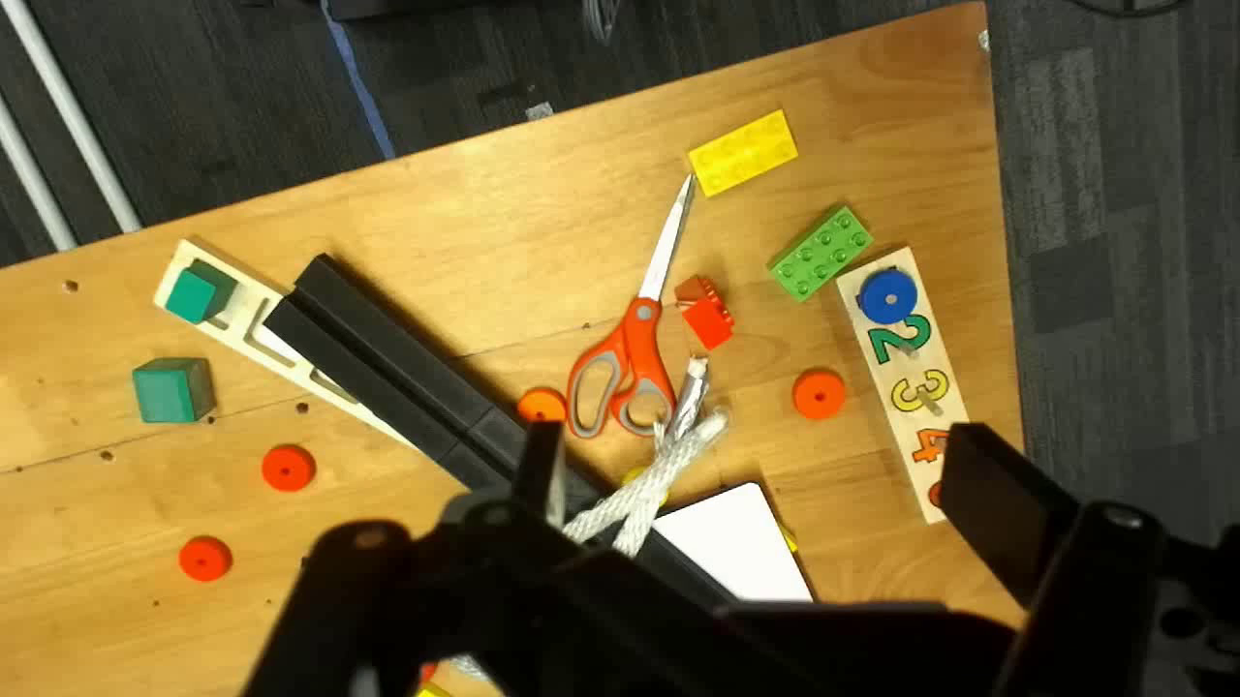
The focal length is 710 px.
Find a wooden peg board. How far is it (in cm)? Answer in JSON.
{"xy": [900, 387], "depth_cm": 51.3}
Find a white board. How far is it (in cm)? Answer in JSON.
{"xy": [741, 542], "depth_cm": 53.9}
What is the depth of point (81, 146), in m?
1.329
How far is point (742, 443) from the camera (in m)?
0.541
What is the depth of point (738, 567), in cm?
54.6
